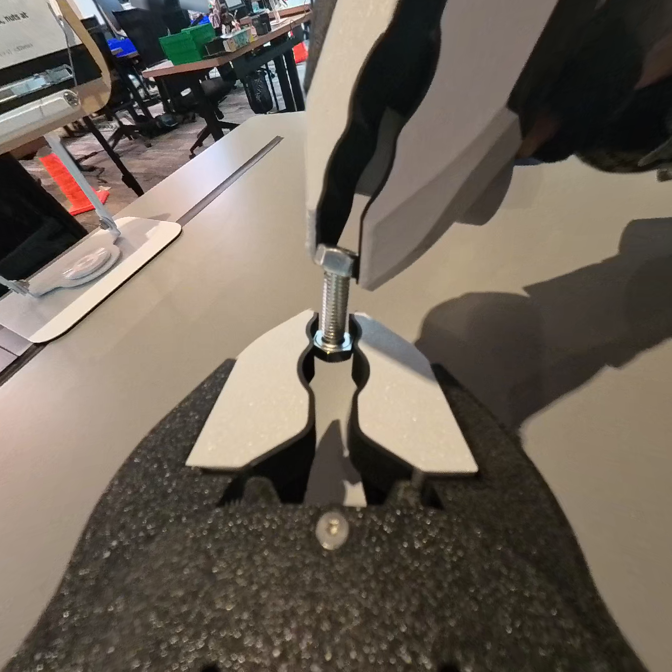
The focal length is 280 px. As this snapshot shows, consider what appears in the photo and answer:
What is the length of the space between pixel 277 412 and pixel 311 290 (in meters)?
0.219

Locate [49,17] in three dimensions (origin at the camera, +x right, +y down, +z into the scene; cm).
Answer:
(-28.5, -31.6, 28.0)

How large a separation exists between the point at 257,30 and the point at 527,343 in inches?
112.82

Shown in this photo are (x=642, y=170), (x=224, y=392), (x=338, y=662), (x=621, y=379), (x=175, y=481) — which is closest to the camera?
(x=338, y=662)

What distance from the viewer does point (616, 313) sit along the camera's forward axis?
0.681 ft

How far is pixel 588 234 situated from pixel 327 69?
0.950 ft

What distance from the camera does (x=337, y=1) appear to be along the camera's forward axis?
0.088m

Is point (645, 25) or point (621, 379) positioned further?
point (621, 379)

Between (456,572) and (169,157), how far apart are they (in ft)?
13.219

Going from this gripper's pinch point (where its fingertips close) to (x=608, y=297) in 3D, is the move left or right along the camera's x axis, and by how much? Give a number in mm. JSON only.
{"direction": "right", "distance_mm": 210}

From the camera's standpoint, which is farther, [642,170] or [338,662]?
[642,170]

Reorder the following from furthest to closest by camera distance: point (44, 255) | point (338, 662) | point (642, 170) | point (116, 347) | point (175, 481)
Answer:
1. point (44, 255)
2. point (116, 347)
3. point (642, 170)
4. point (175, 481)
5. point (338, 662)

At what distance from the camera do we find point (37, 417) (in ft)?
0.820

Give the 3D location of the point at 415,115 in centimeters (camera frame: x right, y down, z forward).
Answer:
(2.1, -5.7, 7.3)

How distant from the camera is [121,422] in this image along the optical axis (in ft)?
0.759

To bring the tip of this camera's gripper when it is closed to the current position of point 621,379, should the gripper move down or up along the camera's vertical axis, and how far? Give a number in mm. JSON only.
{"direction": "down", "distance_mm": 37}

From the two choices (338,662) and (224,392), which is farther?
(224,392)

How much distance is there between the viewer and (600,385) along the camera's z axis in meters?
0.180

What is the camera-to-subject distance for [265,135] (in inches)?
23.46

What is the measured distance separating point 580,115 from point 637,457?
0.175 m

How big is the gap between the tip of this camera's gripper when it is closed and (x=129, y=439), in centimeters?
20.0

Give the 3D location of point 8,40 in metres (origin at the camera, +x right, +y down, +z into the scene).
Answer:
(-0.303, -0.274, 0.261)

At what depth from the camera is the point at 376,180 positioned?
0.119 metres

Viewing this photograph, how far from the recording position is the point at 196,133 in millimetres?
3386

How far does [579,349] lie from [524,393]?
0.054 metres

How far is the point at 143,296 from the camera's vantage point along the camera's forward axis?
330 millimetres

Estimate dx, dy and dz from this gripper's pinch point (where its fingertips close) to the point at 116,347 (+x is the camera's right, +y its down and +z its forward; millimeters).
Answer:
(-223, 21, 143)
